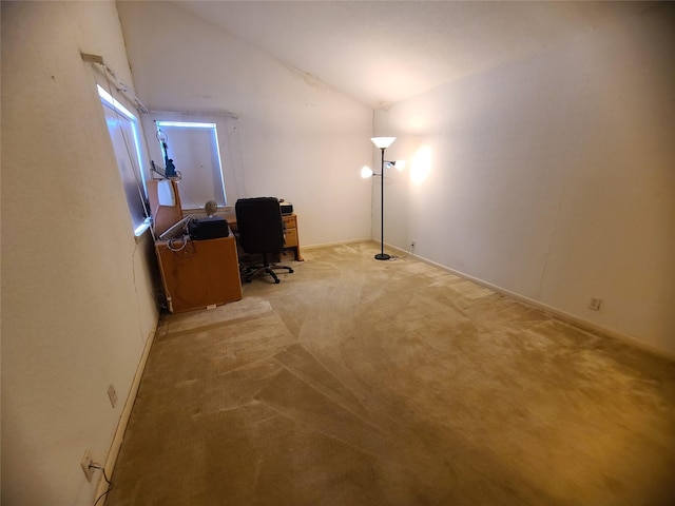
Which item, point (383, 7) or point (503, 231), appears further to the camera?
point (503, 231)

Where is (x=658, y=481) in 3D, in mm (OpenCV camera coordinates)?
(1374, 977, 1200)

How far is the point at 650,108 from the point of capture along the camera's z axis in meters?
1.83

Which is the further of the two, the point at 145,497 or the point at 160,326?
the point at 160,326

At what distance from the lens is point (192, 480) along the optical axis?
48.7 inches

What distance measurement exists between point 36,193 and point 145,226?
62.9 inches

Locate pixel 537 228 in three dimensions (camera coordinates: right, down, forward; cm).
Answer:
(183, -23, 257)

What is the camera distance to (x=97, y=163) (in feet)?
5.47

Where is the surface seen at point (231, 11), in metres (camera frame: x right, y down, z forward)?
(-1.11, -2.53, 2.93)

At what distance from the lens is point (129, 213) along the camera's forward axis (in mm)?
2117

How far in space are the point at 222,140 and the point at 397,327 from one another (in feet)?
10.6

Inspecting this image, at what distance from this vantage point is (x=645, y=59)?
1803 millimetres

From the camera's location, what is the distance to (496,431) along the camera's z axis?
4.70ft

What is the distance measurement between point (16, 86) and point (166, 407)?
1.62 metres

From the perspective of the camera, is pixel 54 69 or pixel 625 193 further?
pixel 625 193

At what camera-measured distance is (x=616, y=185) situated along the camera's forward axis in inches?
80.4

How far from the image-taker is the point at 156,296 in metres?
2.62

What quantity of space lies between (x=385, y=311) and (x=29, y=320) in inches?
90.1

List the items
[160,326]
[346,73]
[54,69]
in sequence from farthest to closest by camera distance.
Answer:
[346,73]
[160,326]
[54,69]

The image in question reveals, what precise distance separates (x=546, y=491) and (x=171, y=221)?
340cm

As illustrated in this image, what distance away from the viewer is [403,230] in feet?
14.1

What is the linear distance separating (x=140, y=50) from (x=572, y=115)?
4.31m

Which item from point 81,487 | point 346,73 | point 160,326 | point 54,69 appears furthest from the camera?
point 346,73
